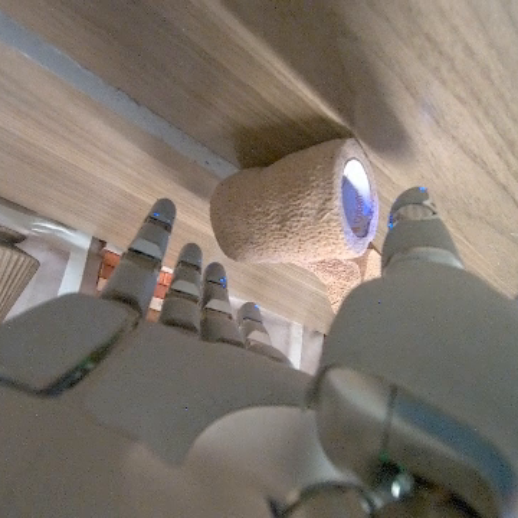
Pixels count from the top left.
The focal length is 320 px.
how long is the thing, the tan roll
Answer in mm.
about 83 mm
